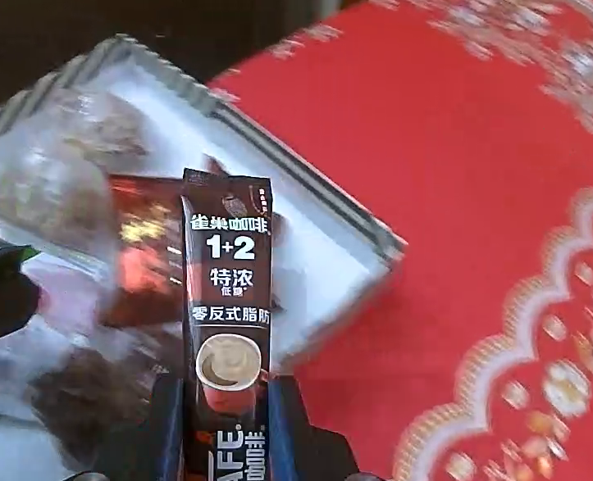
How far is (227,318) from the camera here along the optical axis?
125 mm

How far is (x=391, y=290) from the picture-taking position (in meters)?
0.245

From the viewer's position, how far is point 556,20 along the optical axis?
15.69 inches

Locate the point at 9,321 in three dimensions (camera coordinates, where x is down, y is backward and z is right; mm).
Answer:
(23, -127, -82)

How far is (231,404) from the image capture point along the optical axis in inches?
4.54

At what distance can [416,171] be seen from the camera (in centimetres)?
28.6

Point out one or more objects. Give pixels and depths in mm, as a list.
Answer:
- brown Nescafe coffee stick (229, 417): 114 mm
- box (335, 237): 249 mm

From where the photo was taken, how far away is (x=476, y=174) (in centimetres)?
28.7

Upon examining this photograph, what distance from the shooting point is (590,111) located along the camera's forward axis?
331mm

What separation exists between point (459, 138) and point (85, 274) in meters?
0.232

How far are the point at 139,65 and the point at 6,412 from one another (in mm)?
223

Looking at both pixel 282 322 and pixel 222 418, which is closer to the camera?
pixel 222 418

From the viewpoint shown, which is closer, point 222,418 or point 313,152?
point 222,418

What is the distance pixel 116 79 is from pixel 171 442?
0.898 feet

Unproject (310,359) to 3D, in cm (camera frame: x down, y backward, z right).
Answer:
(5.3, -22.4, 0.7)

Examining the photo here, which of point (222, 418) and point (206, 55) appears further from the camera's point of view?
point (206, 55)

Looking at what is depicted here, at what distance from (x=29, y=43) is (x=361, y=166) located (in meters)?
0.324

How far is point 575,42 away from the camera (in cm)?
38.3
